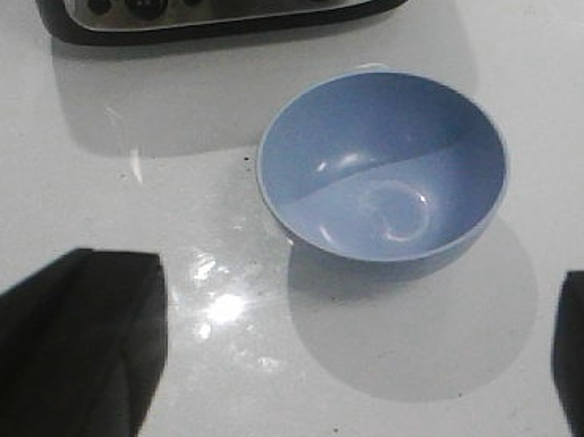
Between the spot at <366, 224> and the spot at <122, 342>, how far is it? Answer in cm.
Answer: Roughly 35.0 centimeters.
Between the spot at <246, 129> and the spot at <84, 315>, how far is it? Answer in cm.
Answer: Roughly 40.8 centimeters.
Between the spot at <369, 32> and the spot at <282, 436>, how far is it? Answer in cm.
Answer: Roughly 29.6 centimeters.
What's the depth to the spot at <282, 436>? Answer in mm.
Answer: I'd say 382 millimeters.
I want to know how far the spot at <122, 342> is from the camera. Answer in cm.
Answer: That's 9.7 centimeters.
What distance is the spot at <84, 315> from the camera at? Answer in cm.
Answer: Somewhere near 10.1 centimeters.
